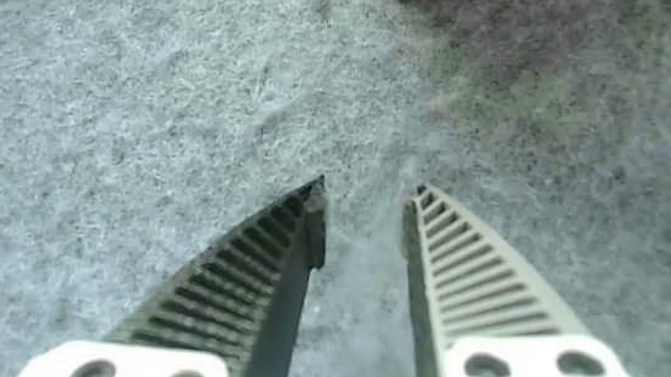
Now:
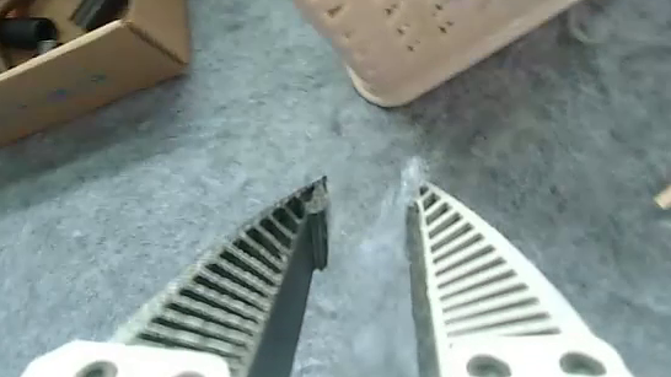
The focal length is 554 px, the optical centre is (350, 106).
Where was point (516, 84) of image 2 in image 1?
[599, 7]
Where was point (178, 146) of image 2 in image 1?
out of view
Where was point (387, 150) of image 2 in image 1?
[389, 58]
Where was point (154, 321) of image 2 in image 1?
on the gripper
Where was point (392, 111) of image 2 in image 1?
[409, 3]
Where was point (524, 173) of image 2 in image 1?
[579, 137]
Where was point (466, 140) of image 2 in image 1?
[507, 71]
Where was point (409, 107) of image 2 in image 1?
[435, 3]
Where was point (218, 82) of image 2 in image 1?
out of view
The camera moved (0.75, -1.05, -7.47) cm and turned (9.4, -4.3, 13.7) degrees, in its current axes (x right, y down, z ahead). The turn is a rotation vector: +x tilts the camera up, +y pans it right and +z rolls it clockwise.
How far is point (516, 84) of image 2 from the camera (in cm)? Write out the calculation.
Same point in image 1: (599, 7)
Lens distortion: small
With the camera's turn undone = (599, 7) rotated by (-9.4, 4.3, -13.7) degrees = (623, 35)
Parallax in x = 623 - 516 = 107 px
Pixels from centre = 623 - 350 = 273 px
Depth = (focal length × move right - pixels from centre × move ahead) / parallax = (554 × 0.75 - 273 × (-7.47)) / 107 = (415.5 - (-2039.31)) / 107 = 2454.81 / 107 = 22.9 cm
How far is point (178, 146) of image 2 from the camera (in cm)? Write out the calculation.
Same point in image 1: out of view, so can't triangulate
Depth by eye ≈ 28.1 cm
